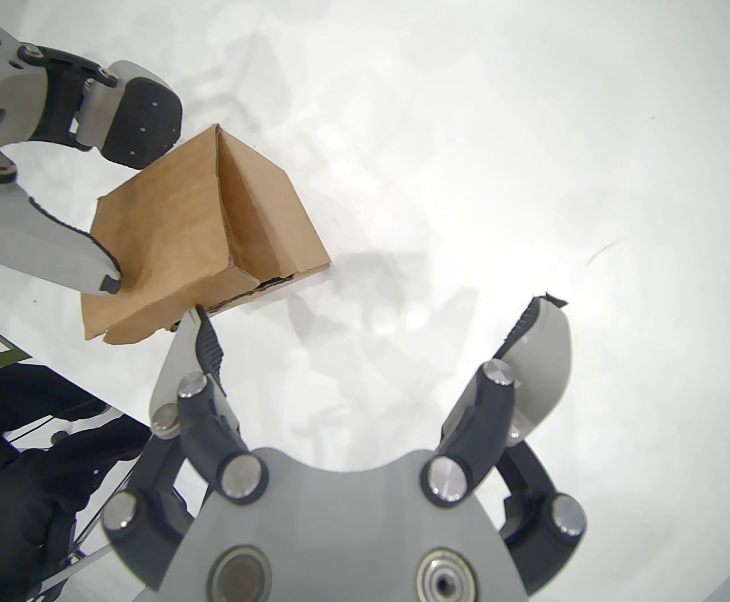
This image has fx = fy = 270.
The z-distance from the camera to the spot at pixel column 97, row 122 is 137 millimeters.
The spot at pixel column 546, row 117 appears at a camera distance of 170 millimeters.
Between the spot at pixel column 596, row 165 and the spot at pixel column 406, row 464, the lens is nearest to the spot at pixel column 406, row 464.
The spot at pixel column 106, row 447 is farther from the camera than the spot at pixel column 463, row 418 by 578 millimeters.
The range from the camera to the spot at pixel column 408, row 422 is 225 millimeters.
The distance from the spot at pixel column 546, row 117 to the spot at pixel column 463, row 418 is 208 millimeters.
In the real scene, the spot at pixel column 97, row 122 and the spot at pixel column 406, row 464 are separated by 210 millimeters, point to point.
